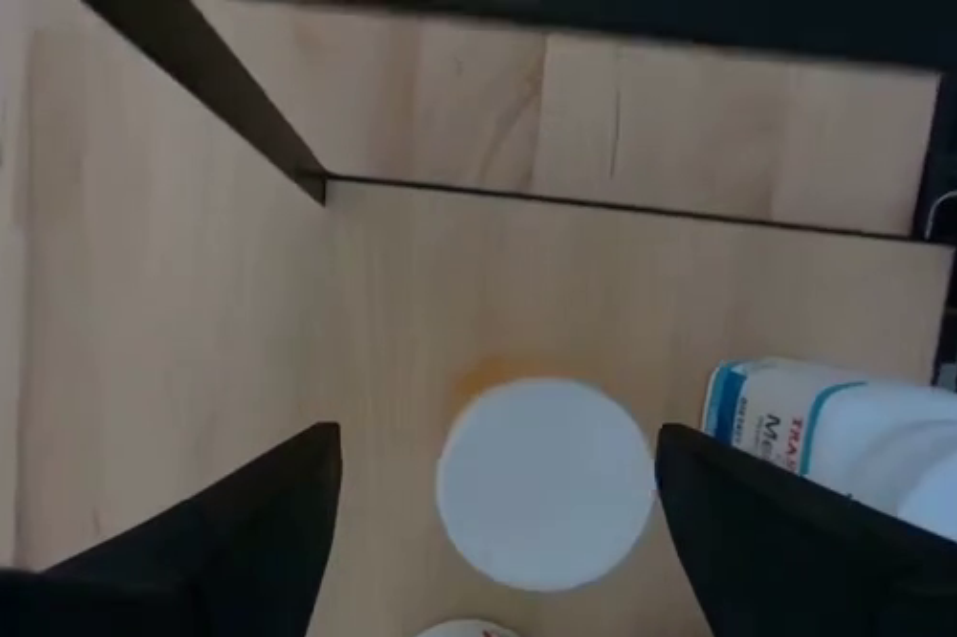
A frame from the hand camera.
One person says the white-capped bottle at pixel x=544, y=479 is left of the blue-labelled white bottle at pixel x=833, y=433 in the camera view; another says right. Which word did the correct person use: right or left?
left
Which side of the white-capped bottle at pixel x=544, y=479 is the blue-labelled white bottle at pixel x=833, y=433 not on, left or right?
left
